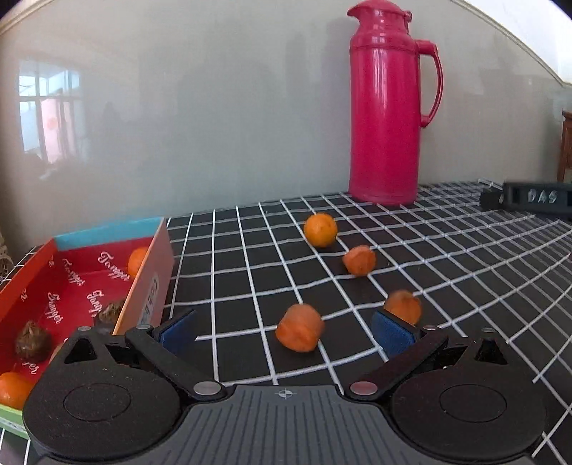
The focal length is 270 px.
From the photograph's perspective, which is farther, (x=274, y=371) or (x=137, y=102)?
(x=137, y=102)

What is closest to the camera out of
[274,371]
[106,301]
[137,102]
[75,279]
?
[274,371]

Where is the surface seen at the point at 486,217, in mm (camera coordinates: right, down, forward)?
(359, -53, 377)

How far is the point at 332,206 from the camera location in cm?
43.3

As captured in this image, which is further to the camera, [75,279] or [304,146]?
[304,146]

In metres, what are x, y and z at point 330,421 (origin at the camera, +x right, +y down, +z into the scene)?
(0.010, 0.038, 0.049)

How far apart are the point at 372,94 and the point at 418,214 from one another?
0.210 m

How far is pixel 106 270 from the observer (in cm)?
27.3

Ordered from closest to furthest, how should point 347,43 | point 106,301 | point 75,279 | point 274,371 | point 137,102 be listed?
point 274,371 → point 106,301 → point 75,279 → point 137,102 → point 347,43

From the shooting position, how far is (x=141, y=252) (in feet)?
0.781

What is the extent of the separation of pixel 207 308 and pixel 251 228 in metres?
0.166

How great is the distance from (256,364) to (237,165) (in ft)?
1.198

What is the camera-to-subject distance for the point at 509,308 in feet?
0.620

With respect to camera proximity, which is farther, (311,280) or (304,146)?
(304,146)

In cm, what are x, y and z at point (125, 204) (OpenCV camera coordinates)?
(-29.5, -7.8, 42.5)

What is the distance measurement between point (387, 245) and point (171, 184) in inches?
14.39

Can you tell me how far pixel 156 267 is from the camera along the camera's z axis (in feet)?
0.704

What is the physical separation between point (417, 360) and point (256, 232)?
0.991 feet

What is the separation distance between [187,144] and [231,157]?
0.082 meters

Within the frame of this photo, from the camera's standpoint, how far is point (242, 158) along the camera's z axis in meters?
0.449

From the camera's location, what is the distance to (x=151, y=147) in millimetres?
397

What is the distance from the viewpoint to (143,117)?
370 mm

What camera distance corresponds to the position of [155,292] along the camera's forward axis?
202 millimetres
